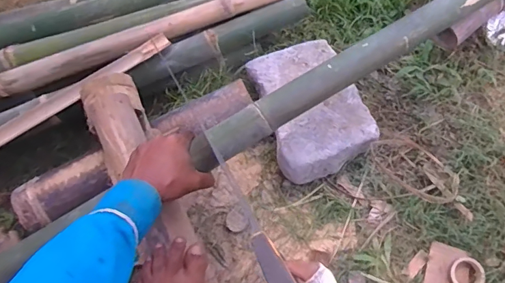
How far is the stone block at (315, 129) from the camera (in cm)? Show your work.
Edges: (293, 45), (336, 172)
Actual span: about 26.4 cm
Span in pixels = sqrt((336 - 293)^2 + (172 - 45)^2) = 134 px
Focal length: about 430 px
Depth = focal length * actual span / span in pixels = 430 * 26.4 / 134 = 84.7 cm
